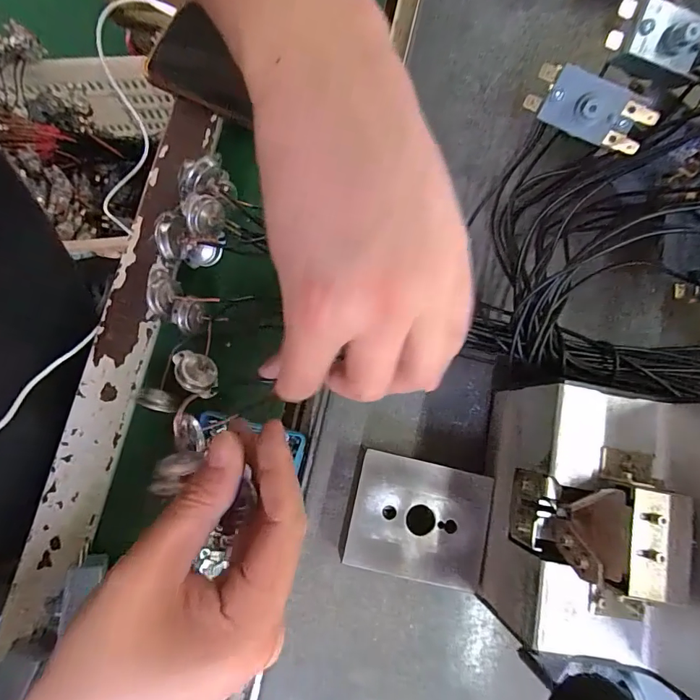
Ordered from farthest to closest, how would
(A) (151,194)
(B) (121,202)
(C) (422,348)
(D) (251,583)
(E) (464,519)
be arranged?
(B) (121,202) > (A) (151,194) > (E) (464,519) > (C) (422,348) > (D) (251,583)

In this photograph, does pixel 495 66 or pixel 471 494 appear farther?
pixel 495 66

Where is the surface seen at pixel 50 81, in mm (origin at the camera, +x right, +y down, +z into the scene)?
(-510, -459, 733)

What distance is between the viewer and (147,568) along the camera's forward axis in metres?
0.156

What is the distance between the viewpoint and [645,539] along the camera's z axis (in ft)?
0.593

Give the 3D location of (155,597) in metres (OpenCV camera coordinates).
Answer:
(-0.069, 0.088, 0.152)

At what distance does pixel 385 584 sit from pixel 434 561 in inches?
1.59

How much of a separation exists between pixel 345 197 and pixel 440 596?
0.246 meters

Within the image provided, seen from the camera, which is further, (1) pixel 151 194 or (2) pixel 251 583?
(1) pixel 151 194

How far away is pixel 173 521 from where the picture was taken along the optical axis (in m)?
0.163

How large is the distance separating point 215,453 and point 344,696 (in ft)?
0.613

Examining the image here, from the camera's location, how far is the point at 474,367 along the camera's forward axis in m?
0.293

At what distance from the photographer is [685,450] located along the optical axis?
0.208 metres

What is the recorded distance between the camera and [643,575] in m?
0.178

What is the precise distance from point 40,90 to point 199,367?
2.604 feet

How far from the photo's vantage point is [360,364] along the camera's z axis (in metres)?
0.175

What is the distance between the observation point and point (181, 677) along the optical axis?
0.465ft

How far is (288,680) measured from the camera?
0.250 m

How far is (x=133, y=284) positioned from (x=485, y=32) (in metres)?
0.331

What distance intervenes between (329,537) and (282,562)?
11.4 cm

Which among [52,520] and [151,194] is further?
[151,194]

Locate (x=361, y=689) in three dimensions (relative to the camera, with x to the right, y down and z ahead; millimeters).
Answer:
(7, 201, 254)

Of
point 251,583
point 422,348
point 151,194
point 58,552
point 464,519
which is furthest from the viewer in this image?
point 151,194
